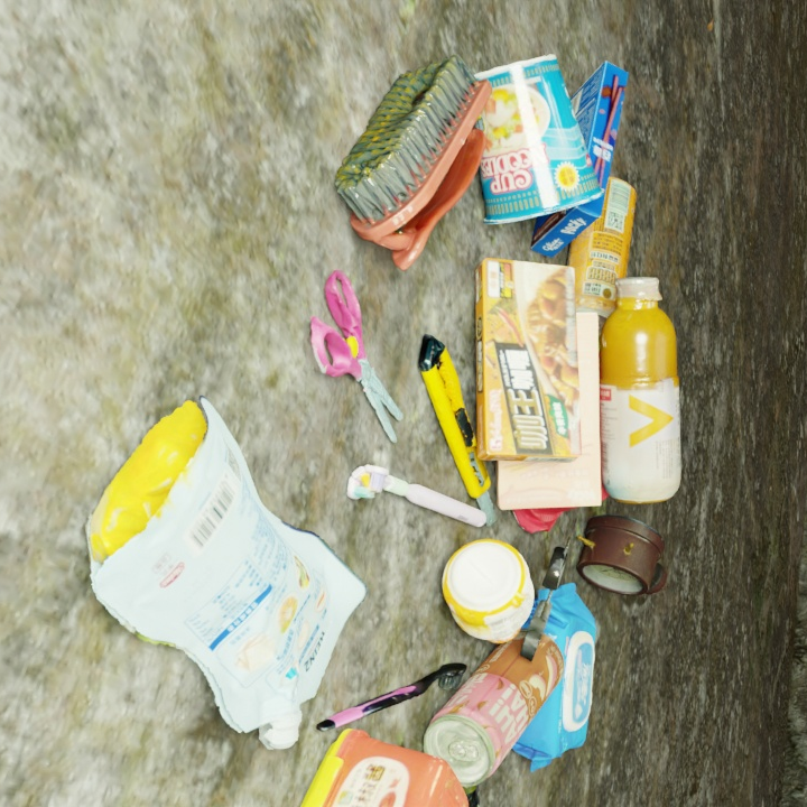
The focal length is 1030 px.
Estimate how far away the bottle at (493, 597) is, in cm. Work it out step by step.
Edges: (489, 538), (490, 642)
Real size ≈ 7.8 cm
Apparent size = √((490 − 489)² + (642 − 538)²) = 104 px
Depth = focal length × real size ÷ apparent size = 1030 × 7.8 ÷ 104 = 77.2 cm
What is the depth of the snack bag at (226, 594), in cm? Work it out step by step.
Edges: (119, 469), (324, 674)
Real size ≈ 14.5 cm
Apparent size = √((324 − 119)² + (674 − 469)²) = 290 px
Depth = focal length × real size ÷ apparent size = 1030 × 14.5 ÷ 290 = 51.5 cm
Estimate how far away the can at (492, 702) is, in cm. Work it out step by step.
Edges: (550, 636), (440, 758)
Real size ≈ 12.5 cm
Apparent size = √((550 − 440)² + (758 − 636)²) = 164 px
Depth = focal length × real size ÷ apparent size = 1030 × 12.5 ÷ 164 = 78.5 cm
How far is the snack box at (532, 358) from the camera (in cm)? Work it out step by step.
Edges: (527, 261), (526, 460)
Real size ≈ 15.1 cm
Apparent size = √((527 − 526)² + (460 − 261)²) = 199 px
Depth = focal length × real size ÷ apparent size = 1030 × 15.1 ÷ 199 = 78.2 cm
